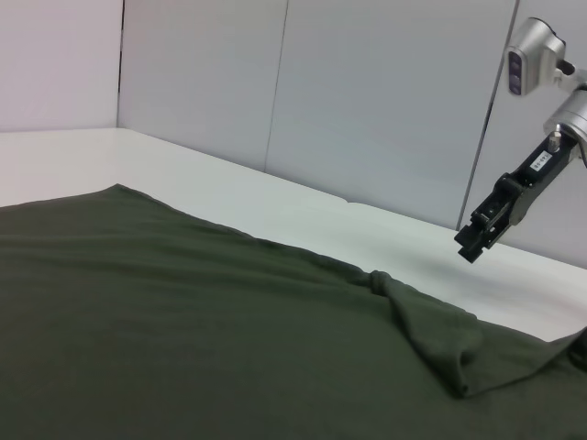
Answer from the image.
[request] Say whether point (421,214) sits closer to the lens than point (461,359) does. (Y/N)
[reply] N
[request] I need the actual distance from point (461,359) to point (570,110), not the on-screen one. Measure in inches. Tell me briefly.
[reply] Around 11.2 in.
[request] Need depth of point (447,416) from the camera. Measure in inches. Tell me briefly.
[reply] It's 16.2 in away.
